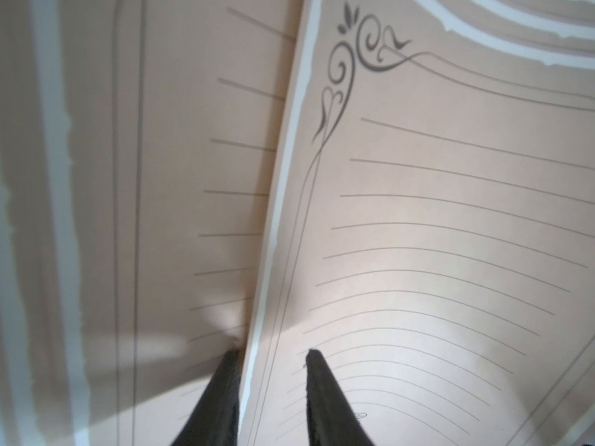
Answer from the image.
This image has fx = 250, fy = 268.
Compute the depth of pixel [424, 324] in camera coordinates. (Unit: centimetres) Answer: 14.2 centimetres
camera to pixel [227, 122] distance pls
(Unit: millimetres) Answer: 58 millimetres
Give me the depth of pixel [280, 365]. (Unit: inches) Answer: 4.1 inches
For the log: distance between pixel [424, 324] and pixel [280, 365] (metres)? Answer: 0.084 metres
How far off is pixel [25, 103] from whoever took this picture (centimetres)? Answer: 3.7 centimetres
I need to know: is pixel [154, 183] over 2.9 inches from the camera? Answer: no
